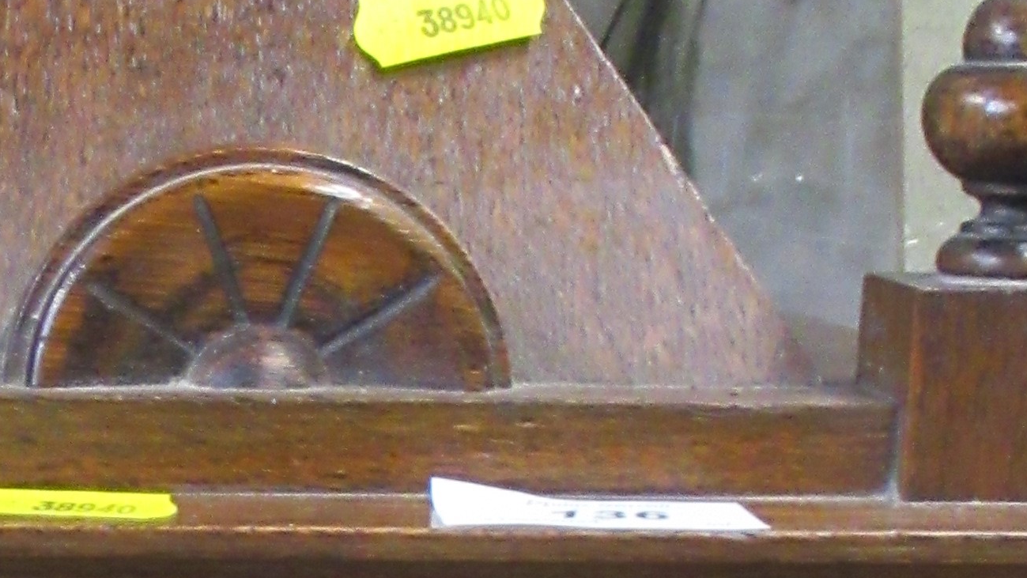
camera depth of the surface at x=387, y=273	55.2 centimetres
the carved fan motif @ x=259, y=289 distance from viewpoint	55.2 centimetres
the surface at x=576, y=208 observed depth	56.4 centimetres
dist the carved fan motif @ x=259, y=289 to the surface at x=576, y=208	4.6 centimetres
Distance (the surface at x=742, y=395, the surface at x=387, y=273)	4.9 centimetres
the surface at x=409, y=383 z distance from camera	55.4 centimetres
